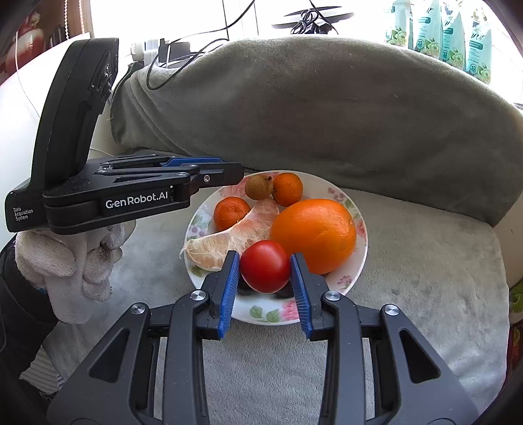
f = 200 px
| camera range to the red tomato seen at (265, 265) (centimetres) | 11.2 |
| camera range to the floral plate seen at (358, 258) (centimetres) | 15.5 |
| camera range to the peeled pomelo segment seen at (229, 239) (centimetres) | 17.4 |
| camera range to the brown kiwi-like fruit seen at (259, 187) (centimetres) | 21.2 |
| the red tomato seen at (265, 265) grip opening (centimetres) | 3.1 |
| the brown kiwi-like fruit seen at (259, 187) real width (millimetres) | 31 |
